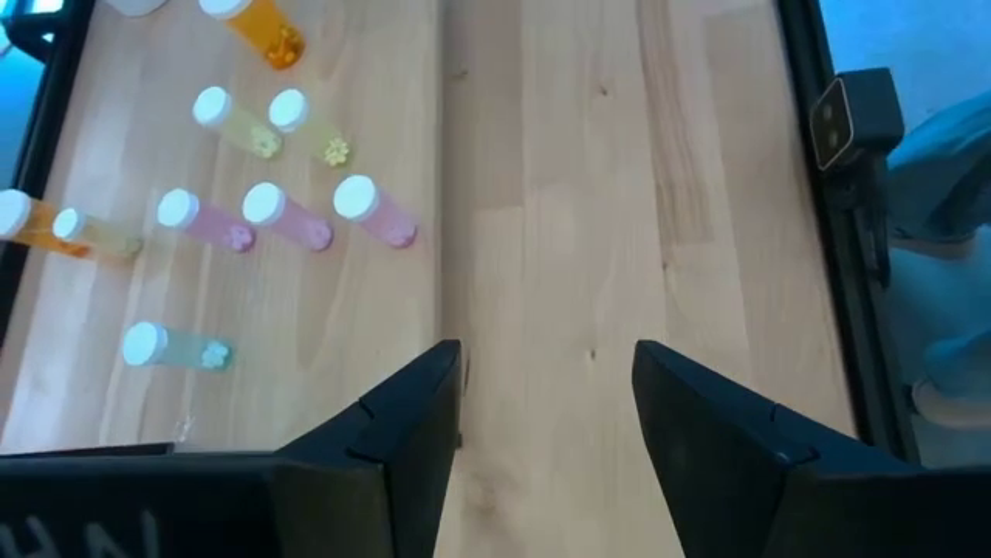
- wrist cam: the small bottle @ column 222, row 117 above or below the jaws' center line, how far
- up 1.8in
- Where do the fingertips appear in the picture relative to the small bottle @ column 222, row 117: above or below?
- below
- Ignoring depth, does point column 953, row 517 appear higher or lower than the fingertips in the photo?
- lower
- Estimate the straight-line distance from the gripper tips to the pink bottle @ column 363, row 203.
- 8.1in
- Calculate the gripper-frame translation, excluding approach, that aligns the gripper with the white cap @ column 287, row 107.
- left 5.8in; up 2.1in
